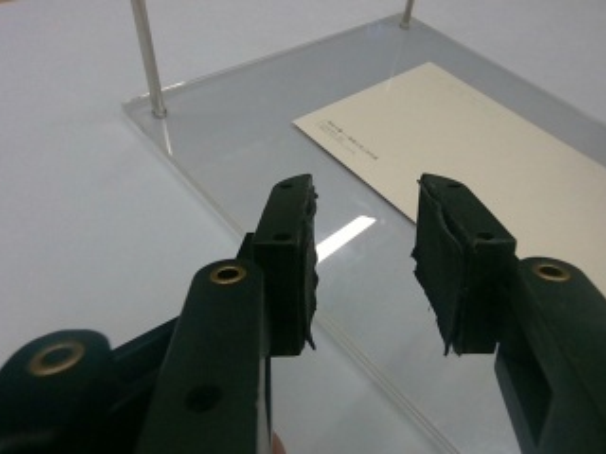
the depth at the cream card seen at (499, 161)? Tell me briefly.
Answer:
Depth: 23.3 centimetres.
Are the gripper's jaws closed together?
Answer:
No, they're apart.
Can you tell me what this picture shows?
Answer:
An open black gripper is held over a clear sheet with metal posts, on which a cream card with small printed text lies, all on a pale surface.
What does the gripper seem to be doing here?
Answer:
Possibly reaching for a card
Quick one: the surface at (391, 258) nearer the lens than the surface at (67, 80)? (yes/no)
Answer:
Yes
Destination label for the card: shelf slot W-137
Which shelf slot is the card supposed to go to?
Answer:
W-137
